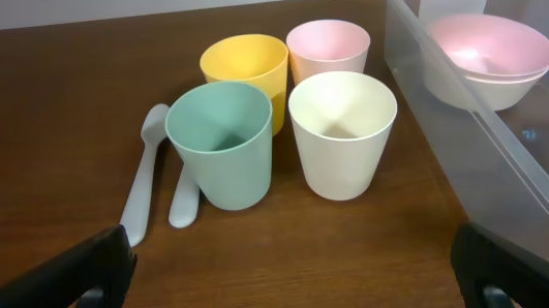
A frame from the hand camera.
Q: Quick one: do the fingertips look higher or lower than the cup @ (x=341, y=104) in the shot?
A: Lower.
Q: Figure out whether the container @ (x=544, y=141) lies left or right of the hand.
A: Right.
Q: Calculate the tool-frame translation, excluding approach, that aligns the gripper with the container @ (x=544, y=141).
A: Right 233 mm, down 80 mm.
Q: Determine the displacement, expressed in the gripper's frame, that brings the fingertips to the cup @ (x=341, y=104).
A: Right 38 mm, down 37 mm, forward 185 mm.
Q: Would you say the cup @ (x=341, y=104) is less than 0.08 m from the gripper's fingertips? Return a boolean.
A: False
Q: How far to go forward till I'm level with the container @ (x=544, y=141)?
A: 202 mm.
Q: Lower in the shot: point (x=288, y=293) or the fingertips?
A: Point (x=288, y=293).
